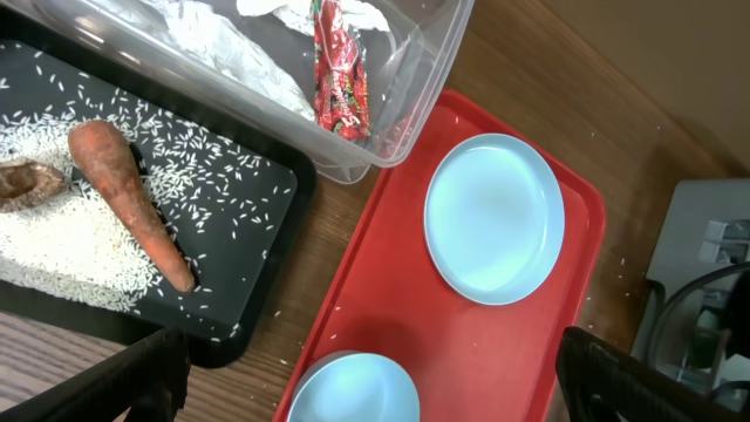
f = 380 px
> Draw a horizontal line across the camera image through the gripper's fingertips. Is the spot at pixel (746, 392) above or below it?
In the camera image, the spot at pixel (746, 392) is below the gripper's fingertips.
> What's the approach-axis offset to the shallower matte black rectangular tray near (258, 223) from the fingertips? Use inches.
Approx. 9.1 inches.
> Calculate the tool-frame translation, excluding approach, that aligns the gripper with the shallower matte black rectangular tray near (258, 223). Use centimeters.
Move the gripper 10.5 centimeters to the left and 8.7 centimeters down.
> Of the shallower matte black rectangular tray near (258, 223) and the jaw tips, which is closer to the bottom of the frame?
The jaw tips are nearer the bottom of the frame than the shallower matte black rectangular tray near (258, 223).
